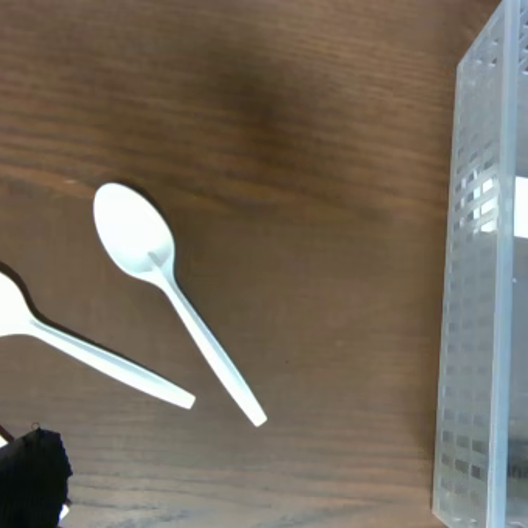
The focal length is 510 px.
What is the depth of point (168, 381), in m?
0.300
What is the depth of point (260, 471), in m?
0.301
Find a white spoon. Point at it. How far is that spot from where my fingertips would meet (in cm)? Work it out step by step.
Where the fingertips would meet: pixel (292, 459), depth ≈ 9.5 cm
White spoon: pixel (135, 235), depth ≈ 30.5 cm
Forward = object depth − fingertip depth = 30.5 − 9.5 = 21.0 cm
Right of the fingertips ≈ -9.7 cm
Down from the fingertips ≈ -6.1 cm
Distance = √(forward² + right² + down²) = √(21.0² + (-9.7)² + (-6.1)²) = 23.9 cm
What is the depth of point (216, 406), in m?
0.303
